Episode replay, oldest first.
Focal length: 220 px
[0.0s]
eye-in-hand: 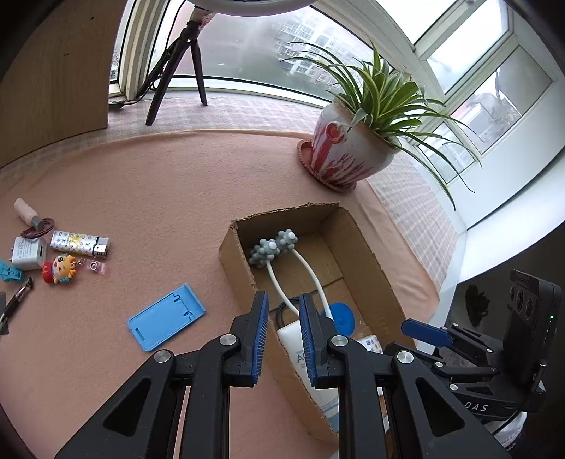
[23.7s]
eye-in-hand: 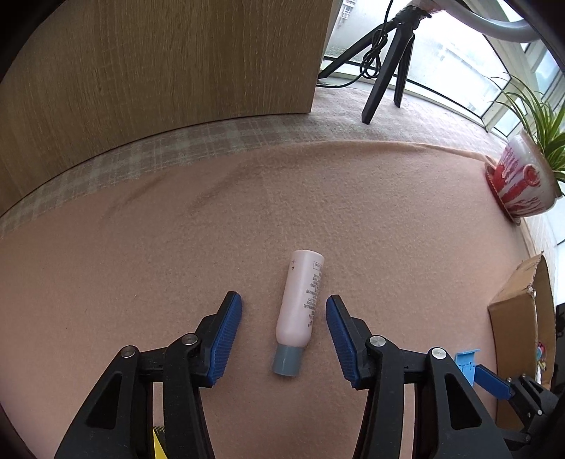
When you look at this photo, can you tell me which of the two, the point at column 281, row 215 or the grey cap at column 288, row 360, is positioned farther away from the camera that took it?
point at column 281, row 215
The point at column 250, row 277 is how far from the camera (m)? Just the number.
0.131
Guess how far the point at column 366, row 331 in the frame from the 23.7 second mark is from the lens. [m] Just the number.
0.083
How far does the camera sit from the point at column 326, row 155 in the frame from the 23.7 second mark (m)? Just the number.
0.185
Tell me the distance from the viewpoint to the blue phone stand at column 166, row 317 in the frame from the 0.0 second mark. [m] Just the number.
0.179
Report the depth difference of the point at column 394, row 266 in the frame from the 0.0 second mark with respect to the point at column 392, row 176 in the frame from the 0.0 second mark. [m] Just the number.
-0.275
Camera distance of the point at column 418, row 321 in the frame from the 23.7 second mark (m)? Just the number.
0.136
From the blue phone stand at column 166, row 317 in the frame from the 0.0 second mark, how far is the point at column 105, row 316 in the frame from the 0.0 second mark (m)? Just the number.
0.066
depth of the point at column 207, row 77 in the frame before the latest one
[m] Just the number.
0.401
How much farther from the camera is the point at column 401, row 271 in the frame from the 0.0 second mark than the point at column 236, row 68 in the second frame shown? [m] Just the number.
0.254
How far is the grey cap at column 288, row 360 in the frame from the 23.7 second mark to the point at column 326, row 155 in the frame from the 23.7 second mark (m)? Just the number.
0.167
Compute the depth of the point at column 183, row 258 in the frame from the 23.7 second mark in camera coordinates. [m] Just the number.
0.128
